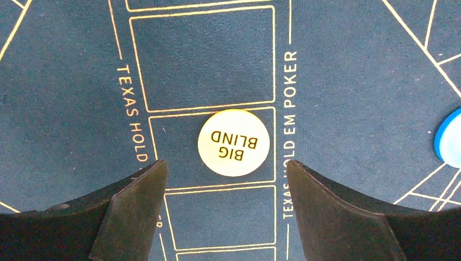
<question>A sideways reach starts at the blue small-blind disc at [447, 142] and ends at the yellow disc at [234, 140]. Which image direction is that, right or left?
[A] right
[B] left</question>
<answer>[B] left</answer>
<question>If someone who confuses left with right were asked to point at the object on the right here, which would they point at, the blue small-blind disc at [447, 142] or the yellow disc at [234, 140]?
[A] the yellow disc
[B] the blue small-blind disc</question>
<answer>[A] the yellow disc</answer>
